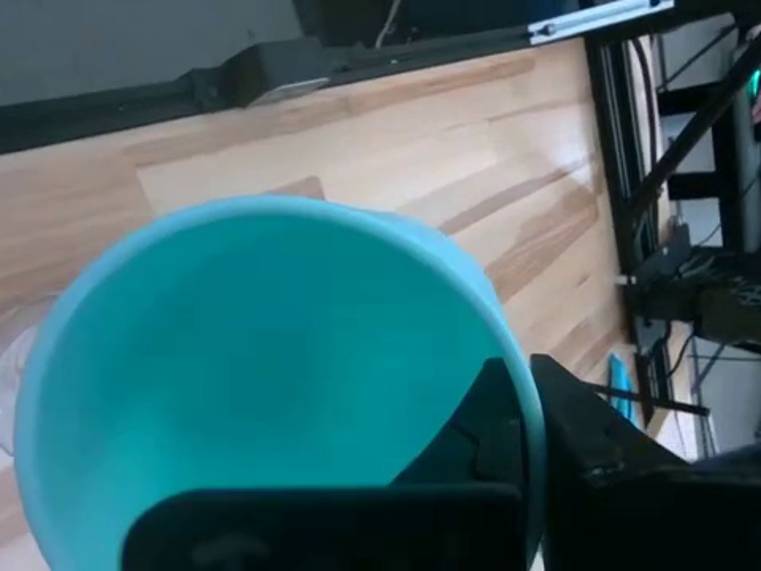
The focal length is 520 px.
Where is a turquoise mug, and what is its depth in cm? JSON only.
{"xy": [265, 343], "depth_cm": 12.7}
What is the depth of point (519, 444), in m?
0.070
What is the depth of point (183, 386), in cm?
11.8
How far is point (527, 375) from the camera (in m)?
0.082
